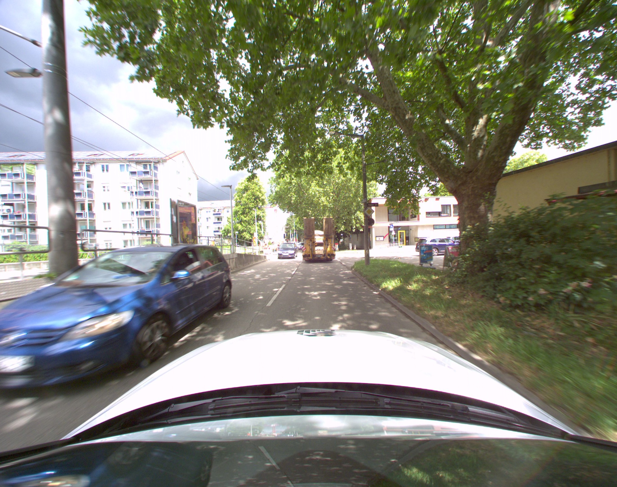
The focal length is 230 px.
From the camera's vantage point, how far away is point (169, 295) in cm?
355

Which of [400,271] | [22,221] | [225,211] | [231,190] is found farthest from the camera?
[225,211]

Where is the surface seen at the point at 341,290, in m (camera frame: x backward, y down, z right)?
(-7.45, 1.53, 0.92)

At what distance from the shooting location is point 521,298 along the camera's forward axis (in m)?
3.82

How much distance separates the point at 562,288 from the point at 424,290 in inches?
97.4

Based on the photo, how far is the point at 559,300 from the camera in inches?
140

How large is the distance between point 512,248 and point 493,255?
106 centimetres

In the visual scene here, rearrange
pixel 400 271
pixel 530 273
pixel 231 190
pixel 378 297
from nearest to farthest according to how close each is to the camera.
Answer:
pixel 530 273 → pixel 378 297 → pixel 400 271 → pixel 231 190

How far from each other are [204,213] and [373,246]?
59.6 meters

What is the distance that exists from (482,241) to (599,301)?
1.91 metres

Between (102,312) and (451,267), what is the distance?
7330 mm

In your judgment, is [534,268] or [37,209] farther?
[37,209]

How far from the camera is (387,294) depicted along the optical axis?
20.6ft

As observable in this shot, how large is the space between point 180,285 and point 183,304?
308mm

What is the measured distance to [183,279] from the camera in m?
3.91

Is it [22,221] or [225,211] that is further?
[225,211]

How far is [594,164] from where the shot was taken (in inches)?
307

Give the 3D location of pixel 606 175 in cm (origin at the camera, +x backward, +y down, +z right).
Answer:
(-755, -215, 960)

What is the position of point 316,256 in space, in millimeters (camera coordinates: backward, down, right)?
(-17697, 1102, 306)

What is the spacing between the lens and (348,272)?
38.4 feet

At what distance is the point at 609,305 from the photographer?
11.3 ft

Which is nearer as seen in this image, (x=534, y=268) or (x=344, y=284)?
(x=534, y=268)

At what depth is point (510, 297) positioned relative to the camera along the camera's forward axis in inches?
160
